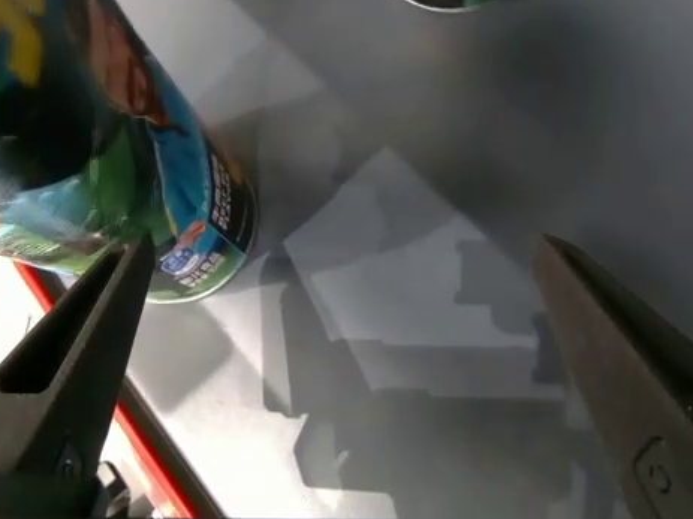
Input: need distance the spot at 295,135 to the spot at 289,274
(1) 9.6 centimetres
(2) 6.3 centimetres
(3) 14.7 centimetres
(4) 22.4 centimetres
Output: (2)
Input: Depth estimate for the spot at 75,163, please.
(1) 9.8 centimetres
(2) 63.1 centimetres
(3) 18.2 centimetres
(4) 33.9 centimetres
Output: (1)
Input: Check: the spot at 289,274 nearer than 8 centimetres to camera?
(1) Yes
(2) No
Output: (2)
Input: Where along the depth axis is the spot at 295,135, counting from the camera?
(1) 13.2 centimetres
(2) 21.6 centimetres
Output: (2)
